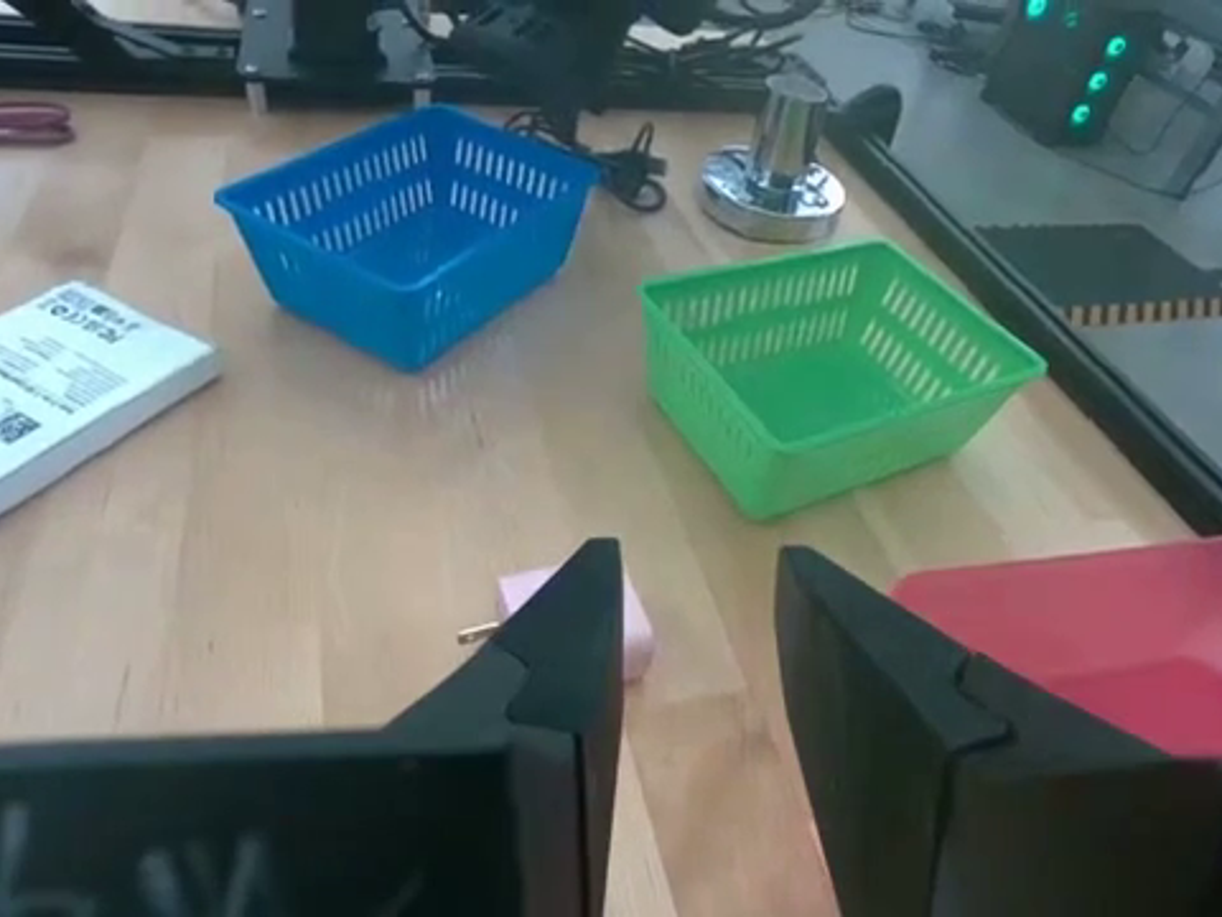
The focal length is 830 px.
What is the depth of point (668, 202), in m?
0.54
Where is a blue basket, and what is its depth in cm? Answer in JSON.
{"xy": [406, 227], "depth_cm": 46.1}
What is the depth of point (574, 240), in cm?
48.7
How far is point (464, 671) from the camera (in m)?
0.07
